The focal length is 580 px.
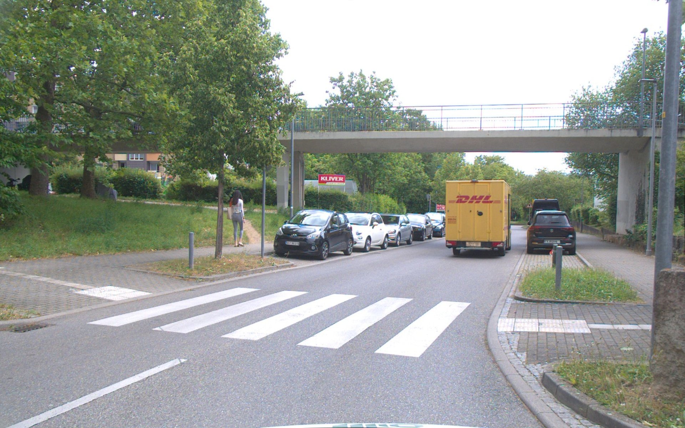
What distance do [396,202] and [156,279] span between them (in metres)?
52.9

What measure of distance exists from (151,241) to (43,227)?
125 inches

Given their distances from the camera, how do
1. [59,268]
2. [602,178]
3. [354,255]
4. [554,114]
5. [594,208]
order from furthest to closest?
[594,208] > [602,178] > [554,114] > [354,255] > [59,268]

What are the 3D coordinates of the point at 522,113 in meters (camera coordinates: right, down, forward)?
(8.62, -4.57, 28.40)

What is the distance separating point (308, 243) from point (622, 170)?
2264 cm

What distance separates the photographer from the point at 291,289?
11024 millimetres

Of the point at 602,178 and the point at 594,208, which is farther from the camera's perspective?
the point at 594,208

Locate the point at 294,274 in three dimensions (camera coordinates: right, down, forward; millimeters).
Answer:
(-1285, 1439, 13710)

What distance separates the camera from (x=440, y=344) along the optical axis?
656cm

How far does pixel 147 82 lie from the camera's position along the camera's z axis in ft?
54.2

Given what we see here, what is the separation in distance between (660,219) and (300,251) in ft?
46.4

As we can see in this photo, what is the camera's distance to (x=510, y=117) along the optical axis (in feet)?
94.0

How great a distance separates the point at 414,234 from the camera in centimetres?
2995

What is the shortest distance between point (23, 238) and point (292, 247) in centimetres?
729

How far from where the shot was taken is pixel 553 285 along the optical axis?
10.2m

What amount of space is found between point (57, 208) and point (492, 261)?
48.3 ft

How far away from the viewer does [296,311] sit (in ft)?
27.7

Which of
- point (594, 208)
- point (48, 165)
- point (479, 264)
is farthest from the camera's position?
point (594, 208)

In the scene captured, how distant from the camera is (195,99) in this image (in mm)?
14382

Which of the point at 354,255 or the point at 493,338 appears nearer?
the point at 493,338

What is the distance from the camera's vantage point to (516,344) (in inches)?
254

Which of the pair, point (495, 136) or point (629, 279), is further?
point (495, 136)

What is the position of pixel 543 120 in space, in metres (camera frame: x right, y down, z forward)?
(11.43, -5.03, 33.71)
